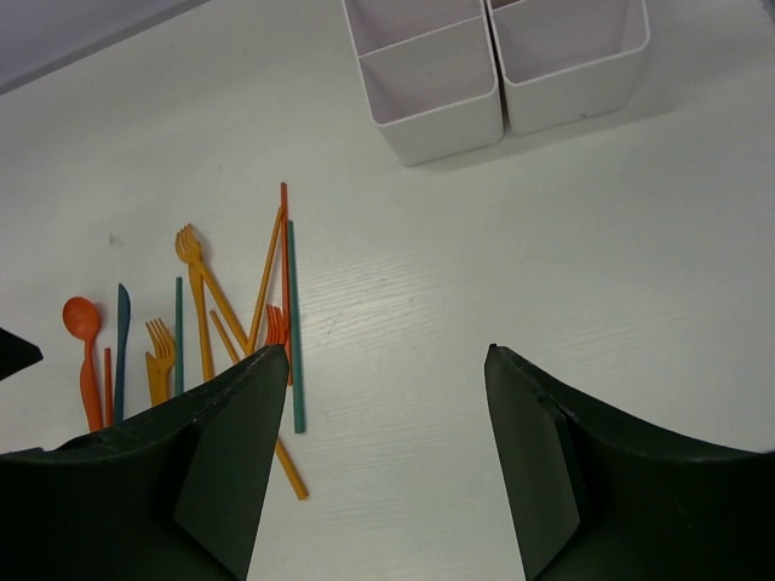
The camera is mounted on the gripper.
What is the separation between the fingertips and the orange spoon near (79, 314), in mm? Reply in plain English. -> 446mm, roughly.
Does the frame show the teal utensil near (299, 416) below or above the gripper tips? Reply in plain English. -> The teal utensil near (299, 416) appears below the gripper tips in the frame.
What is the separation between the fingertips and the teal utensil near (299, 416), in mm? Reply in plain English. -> 265mm, roughly.
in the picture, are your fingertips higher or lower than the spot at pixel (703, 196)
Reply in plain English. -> The fingertips are lower in the picture.
